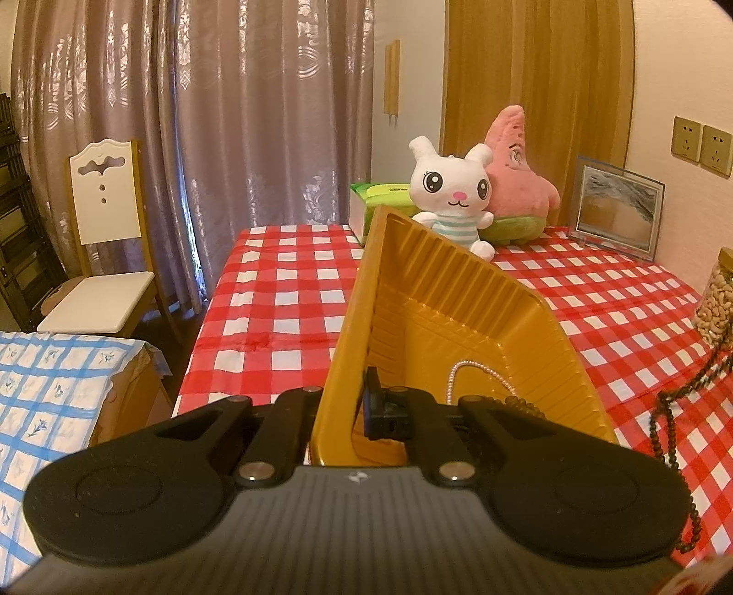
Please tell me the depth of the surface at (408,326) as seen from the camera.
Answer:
That's 11.2in.
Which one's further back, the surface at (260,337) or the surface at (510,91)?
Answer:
Farther: the surface at (510,91)
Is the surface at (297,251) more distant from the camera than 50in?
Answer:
No.
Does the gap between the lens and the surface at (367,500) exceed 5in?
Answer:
No.
